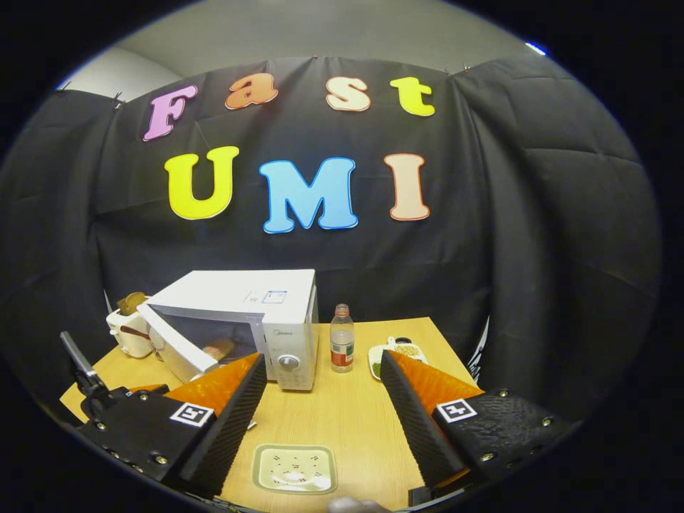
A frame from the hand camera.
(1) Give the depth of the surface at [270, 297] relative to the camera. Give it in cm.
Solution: 47.3 cm
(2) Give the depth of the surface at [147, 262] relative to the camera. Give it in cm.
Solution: 72.9 cm
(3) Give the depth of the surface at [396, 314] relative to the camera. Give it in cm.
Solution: 90.5 cm
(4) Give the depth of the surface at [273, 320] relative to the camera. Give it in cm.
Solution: 37.9 cm
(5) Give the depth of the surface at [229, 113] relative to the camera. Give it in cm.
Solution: 67.0 cm
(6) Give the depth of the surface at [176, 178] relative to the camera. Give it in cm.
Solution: 69.1 cm
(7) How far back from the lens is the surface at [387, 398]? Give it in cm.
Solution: 43.3 cm
